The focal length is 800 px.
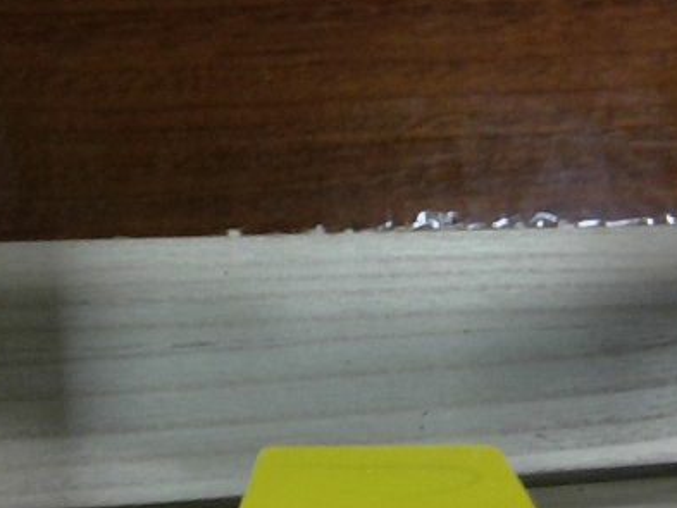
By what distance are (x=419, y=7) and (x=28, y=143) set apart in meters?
0.088

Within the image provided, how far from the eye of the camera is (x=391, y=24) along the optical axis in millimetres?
176

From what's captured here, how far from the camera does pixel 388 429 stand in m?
0.266

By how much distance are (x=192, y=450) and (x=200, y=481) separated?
0.035 ft

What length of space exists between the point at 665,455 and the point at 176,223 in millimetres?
203

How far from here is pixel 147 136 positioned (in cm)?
16.8

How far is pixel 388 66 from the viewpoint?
176 millimetres

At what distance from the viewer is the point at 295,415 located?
26.1cm

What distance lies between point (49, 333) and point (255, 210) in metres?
0.111

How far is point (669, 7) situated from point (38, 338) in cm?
19.8

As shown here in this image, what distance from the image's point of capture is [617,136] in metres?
0.184

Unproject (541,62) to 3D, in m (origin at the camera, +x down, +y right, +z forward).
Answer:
(-0.043, 0.045, 0.181)

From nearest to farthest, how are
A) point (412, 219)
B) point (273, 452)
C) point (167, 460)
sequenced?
point (273, 452)
point (412, 219)
point (167, 460)

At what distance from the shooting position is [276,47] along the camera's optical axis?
0.566 feet

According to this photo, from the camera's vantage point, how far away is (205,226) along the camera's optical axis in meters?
0.170

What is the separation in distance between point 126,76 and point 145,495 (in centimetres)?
14.5

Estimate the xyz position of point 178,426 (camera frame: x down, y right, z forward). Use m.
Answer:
(0.056, -0.052, 0.255)

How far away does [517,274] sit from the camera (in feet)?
0.889

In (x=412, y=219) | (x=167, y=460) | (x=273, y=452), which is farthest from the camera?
(x=167, y=460)

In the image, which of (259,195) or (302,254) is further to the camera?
(302,254)

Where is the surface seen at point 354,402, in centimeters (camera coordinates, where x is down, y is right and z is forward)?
(4.9, 0.5, 26.4)

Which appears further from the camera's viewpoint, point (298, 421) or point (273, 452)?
point (298, 421)

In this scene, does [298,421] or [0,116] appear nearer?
[0,116]
